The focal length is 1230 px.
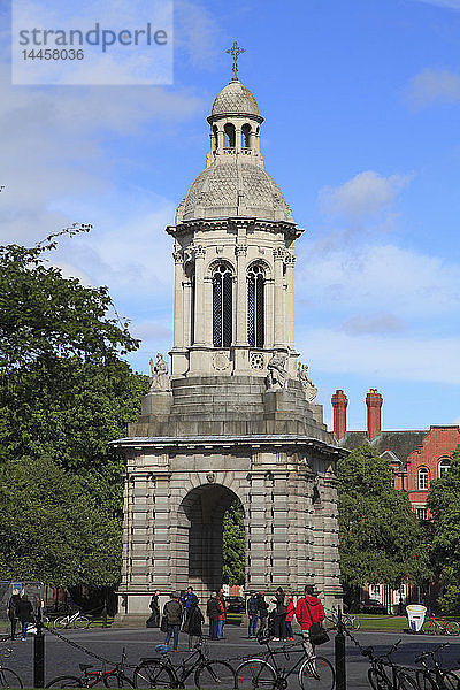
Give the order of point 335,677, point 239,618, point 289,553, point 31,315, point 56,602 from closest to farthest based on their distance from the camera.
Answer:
point 335,677
point 31,315
point 289,553
point 239,618
point 56,602

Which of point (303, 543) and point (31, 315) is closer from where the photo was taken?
point (31, 315)

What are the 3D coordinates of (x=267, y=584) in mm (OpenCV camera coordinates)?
(1497, 9601, 49219)

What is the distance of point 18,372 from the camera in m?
36.8

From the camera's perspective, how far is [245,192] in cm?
5647

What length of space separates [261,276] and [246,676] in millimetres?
32858

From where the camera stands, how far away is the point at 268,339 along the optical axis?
5534 cm

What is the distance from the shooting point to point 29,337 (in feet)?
118

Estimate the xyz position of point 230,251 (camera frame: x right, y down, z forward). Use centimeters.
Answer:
(3, -424, 5556)

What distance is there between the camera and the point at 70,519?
63125mm

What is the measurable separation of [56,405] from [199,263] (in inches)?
586

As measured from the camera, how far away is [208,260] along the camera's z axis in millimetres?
55562

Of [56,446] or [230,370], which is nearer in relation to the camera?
[230,370]

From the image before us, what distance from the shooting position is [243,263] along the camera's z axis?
55156 mm

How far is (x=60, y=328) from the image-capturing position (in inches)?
1432

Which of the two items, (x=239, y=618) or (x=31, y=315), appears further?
(x=239, y=618)

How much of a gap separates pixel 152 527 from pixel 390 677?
2578 cm

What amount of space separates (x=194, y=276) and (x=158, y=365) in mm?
4691

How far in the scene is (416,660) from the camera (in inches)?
969

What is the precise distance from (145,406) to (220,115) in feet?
48.0

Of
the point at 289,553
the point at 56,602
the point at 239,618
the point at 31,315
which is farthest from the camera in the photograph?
the point at 56,602

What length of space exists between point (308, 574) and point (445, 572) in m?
29.5

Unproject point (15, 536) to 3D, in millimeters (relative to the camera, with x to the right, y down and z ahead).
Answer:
(-10605, 9468, 60781)
